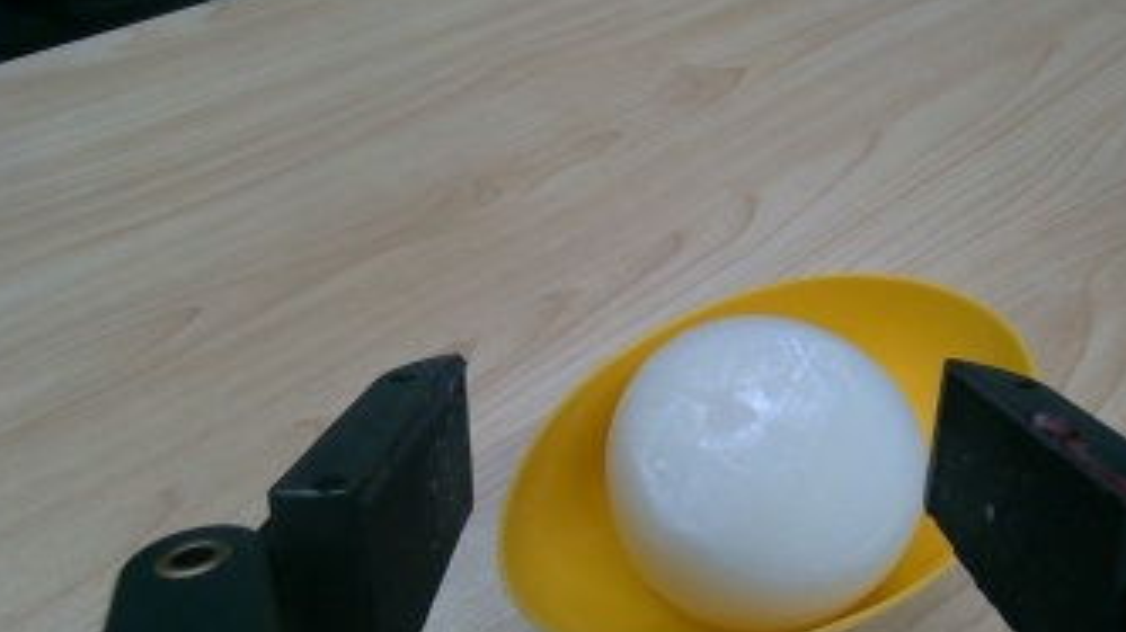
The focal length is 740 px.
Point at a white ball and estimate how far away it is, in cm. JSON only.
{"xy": [765, 441], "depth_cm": 14.2}
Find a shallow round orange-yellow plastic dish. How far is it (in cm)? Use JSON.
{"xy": [576, 589], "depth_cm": 15.2}
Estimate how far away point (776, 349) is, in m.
0.155
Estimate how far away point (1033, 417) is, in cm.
8.3
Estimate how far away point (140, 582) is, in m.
0.062
